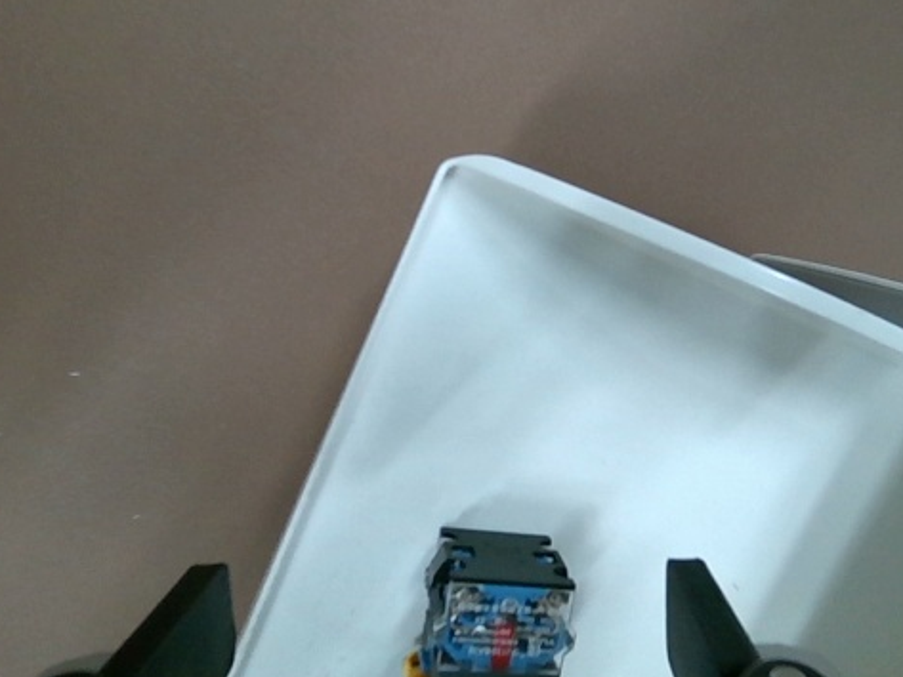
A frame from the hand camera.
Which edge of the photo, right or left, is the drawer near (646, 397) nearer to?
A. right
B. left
A. right
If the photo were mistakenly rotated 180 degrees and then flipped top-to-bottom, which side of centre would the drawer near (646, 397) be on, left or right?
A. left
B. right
A. left
